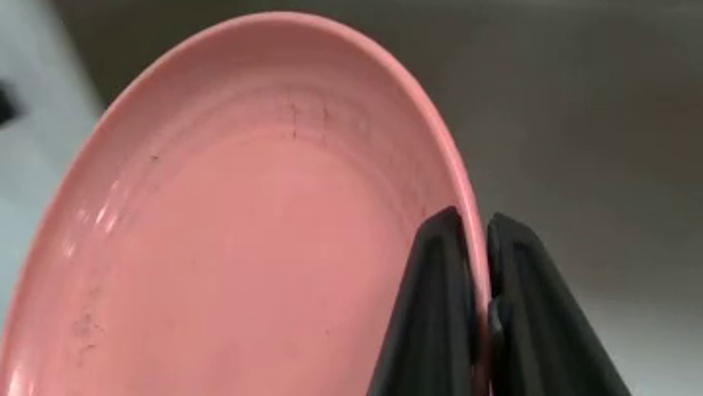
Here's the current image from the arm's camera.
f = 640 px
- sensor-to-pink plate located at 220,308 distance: 168 mm
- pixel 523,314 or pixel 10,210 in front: Pixel 523,314
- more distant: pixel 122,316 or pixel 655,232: Pixel 655,232
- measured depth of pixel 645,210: 442 mm
